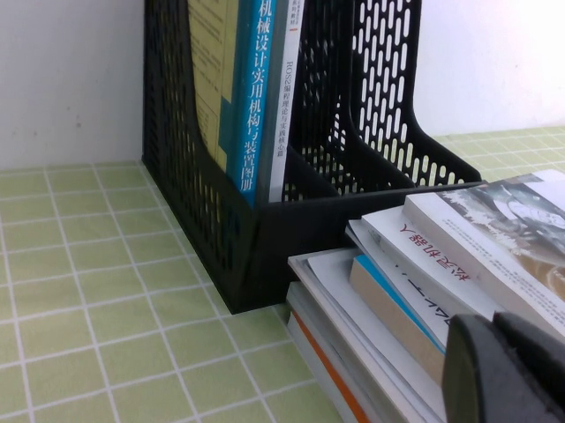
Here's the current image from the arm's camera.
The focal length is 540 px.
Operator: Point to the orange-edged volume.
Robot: column 321, row 365
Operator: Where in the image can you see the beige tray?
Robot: Not in this picture
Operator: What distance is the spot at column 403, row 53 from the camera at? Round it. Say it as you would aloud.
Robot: Fifty-eight centimetres
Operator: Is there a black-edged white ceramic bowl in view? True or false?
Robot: False
